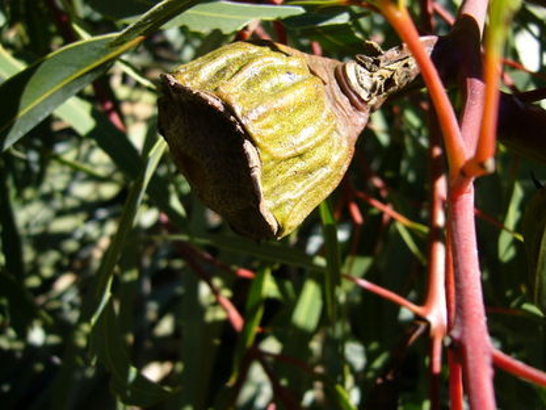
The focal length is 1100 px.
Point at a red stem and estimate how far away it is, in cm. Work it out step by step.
Location: (213, 288)
Opposite edges: (177, 242), (242, 329)
Apparent span = sqrt((242 - 177)^2 + (329 - 242)^2) = 109 px
Real span ≈ 3.1 cm
Distance = focal length * real span / apparent span = 1100 * 3.1 / 109 = 31.3 cm
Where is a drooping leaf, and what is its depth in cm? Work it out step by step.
Location: (121, 235)
Opposite edges: (87, 321), (160, 137)
Apparent span = sqrt((160 - 87)^2 + (321 - 137)^2) = 198 px
Real span ≈ 4.5 cm
Distance = focal length * real span / apparent span = 1100 * 4.5 / 198 = 25.0 cm
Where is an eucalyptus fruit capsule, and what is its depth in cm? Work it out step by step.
Location: (272, 128)
Opposite edges: (175, 162), (432, 44)
Apparent span = sqrt((432 - 175)^2 + (162 - 44)^2) = 283 px
Real span ≈ 5.3 cm
Distance = focal length * real span / apparent span = 1100 * 5.3 / 283 = 20.6 cm
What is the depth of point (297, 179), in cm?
20.5
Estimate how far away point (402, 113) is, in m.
0.36
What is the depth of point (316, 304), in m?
0.33
